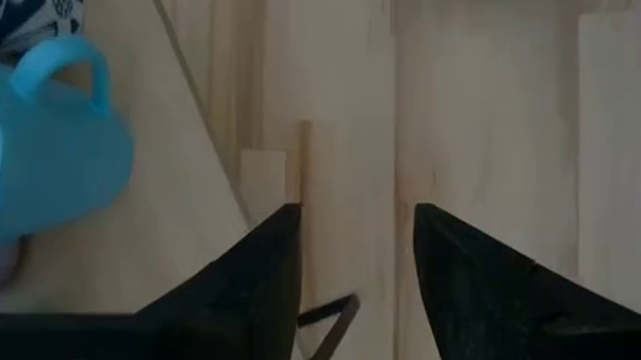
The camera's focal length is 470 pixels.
**Which way does the handle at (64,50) travel if it's shoved inward, toward the photo's middle, left or right?
A. left
B. right**
B

**If the picture were flipped upside down, would the mug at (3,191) be above the handle?
A. yes
B. no**
A

